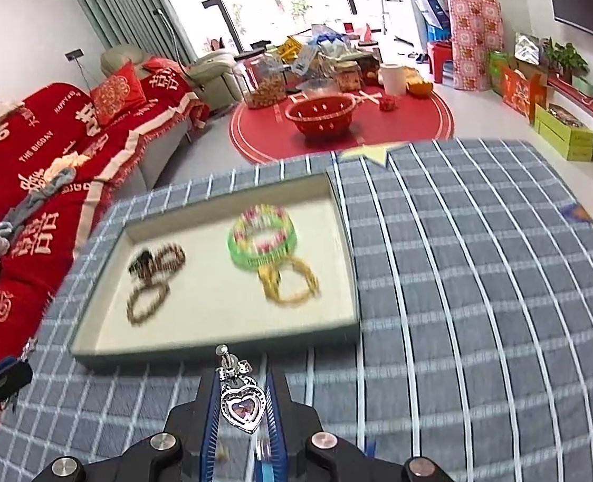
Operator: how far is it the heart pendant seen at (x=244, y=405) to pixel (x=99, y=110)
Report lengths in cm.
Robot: 234.5 cm
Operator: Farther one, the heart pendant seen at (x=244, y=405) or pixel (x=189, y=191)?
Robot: Pixel (x=189, y=191)
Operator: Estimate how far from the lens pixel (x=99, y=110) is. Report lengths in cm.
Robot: 180.7 cm
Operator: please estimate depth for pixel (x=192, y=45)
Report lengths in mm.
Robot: 2814 mm
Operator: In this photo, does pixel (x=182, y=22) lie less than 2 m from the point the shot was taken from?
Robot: No
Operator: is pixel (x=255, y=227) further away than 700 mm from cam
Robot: No
